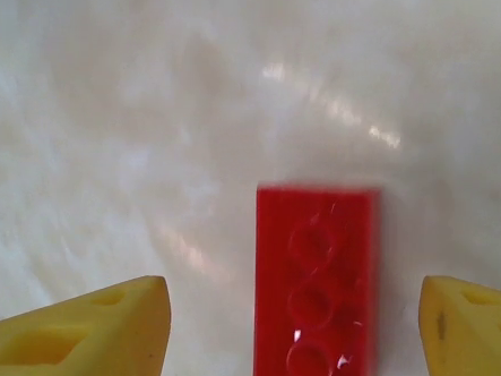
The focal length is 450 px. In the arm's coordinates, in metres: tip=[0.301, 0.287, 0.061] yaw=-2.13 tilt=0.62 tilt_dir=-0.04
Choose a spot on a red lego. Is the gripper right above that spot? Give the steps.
Red lego: pixel (316, 317)
Going straight down, the gripper lands at: (326, 271)
Gap right in the picture ≈ -0.003 m
Gap up in the picture ≈ -0.012 m
Picture right, in the arm's axes = (cos(yaw), sin(yaw)) = (cos(-2.13), sin(-2.13)) = (-0.531, -0.848)
Picture up, in the arm's axes = (-sin(yaw), cos(yaw)) = (0.848, -0.531)
Move = gap right × picture right + gap up × picture up = -0.003 × (-0.531, -0.848) + (-0.012) × (0.848, -0.531) = (-0.009, 0.009) m
Target = tip + move = (0.301, 0.287) + (-0.009, 0.009) = (0.292, 0.296) m
Distance to move = √((-0.009)² + 0.009²) = 0.013 m
Lined up (within 0.02 m)? 0.013 < 0.02, so yes
